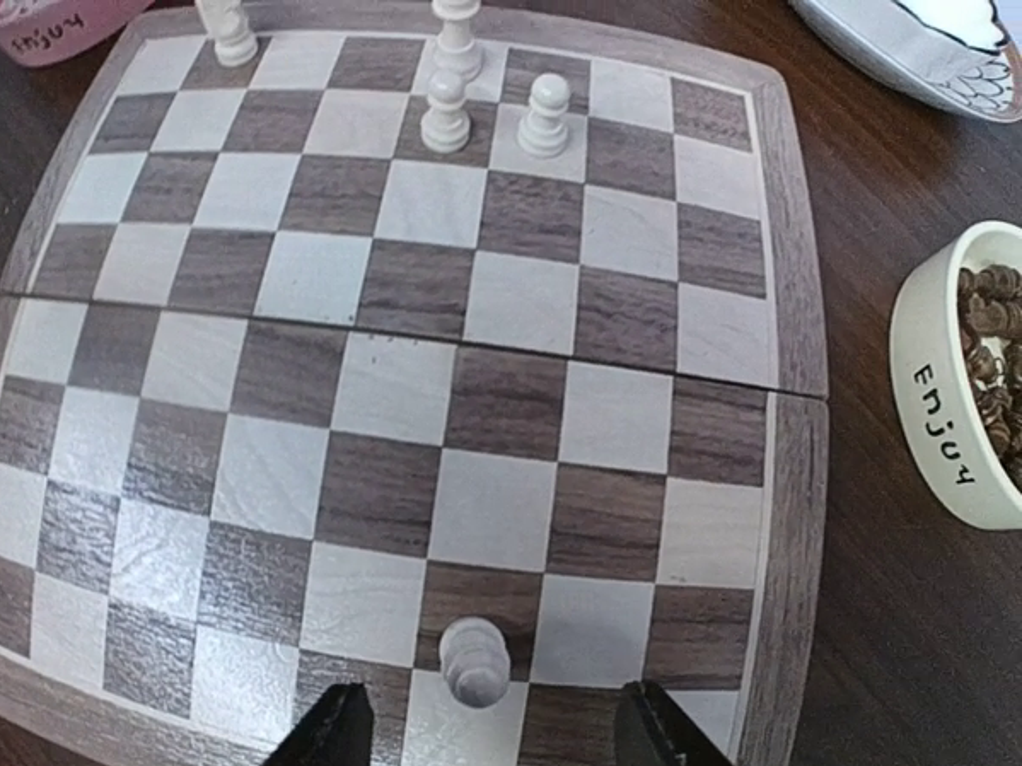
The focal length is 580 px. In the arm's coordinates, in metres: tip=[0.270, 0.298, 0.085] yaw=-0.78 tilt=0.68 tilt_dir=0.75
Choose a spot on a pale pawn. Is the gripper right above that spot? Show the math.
Pale pawn: pixel (459, 55)
Where the gripper would land: (492, 702)
Gap right in the image ≈ -0.006 m
Gap up in the image ≈ 0.185 m
Image right, in the arm's axes = (cos(yaw), sin(yaw)) = (cos(-0.78), sin(-0.78)) = (0.711, -0.703)
Image up, in the arm's axes = (-sin(yaw), cos(yaw)) = (0.703, 0.711)
Move = gap right × image right + gap up × image up = -0.006 × (0.711, -0.703) + 0.185 × (0.703, 0.711) = (0.126, 0.136) m
New position = tip + move = (0.270, 0.298) + (0.126, 0.136) = (0.396, 0.434) m
Length of the move = √(0.126² + 0.136²) = 0.185 m
Lined up (within 0.02 m)? 0.185 ≥ 0.02, so no
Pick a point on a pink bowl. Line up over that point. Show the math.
Pink bowl: pixel (41, 33)
Where the gripper would land: (492, 702)
Gap right in the image ≈ -0.214 m
Gap up in the image ≈ 0.256 m
Image right, in the arm's axes = (cos(yaw), sin(yaw)) = (cos(-0.78), sin(-0.78)) = (0.711, -0.703)
Image up, in the arm's axes = (-sin(yaw), cos(yaw)) = (0.703, 0.711)
Move = gap right × image right + gap up × image up = -0.214 × (0.711, -0.703) + 0.256 × (0.703, 0.711) = (0.028, 0.332) m
New position = tip + move = (0.270, 0.298) + (0.028, 0.332) = (0.298, 0.630) m
Length of the move = √(0.028² + 0.332²) = 0.333 m
Lined up before moving (within 0.02 m)? 0.333 ≥ 0.02, so no
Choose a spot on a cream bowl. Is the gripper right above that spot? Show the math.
Cream bowl: pixel (937, 408)
Where the gripper would land: (492, 702)
Gap right in the image ≈ 0.164 m
Gap up in the image ≈ 0.068 m
Image right, in the arm's axes = (cos(yaw), sin(yaw)) = (cos(-0.78), sin(-0.78)) = (0.711, -0.703)
Image up, in the arm's axes = (-sin(yaw), cos(yaw)) = (0.703, 0.711)
Move = gap right × image right + gap up × image up = 0.164 × (0.711, -0.703) + 0.068 × (0.703, 0.711) = (0.164, -0.067) m
New position = tip + move = (0.270, 0.298) + (0.164, -0.067) = (0.434, 0.231) m
Length of the move = √(0.164² + (-0.067)²) = 0.177 m
Lined up (within 0.02 m)? 0.177 ≥ 0.02, so no
